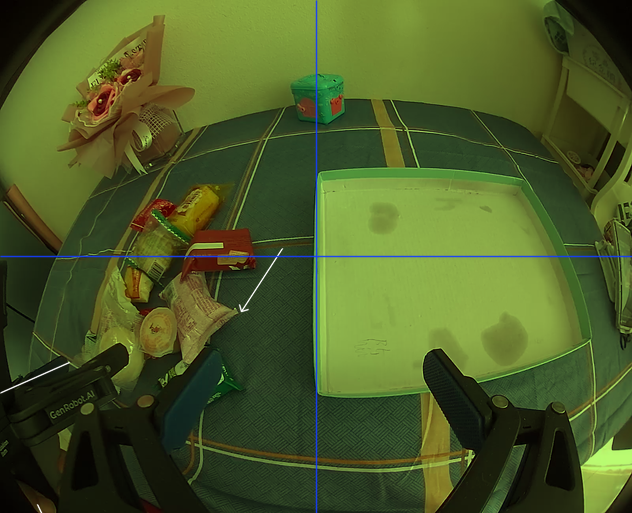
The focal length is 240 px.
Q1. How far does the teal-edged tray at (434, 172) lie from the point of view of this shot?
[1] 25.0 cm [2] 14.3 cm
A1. 1

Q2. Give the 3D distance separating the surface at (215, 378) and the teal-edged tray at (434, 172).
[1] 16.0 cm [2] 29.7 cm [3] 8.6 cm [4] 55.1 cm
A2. 2

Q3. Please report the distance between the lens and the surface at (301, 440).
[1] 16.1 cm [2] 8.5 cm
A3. 1

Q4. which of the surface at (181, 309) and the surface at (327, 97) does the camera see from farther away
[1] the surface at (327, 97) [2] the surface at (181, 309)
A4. 1

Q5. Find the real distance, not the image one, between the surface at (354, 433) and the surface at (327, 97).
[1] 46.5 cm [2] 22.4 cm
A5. 1

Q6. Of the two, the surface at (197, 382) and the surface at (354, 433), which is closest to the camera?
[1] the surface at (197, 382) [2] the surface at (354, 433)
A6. 1

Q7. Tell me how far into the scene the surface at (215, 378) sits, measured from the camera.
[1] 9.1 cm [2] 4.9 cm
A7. 1

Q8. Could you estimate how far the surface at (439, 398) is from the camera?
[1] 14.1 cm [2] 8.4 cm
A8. 2

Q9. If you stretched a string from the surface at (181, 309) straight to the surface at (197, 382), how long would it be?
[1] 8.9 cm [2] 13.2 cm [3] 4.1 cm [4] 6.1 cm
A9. 2

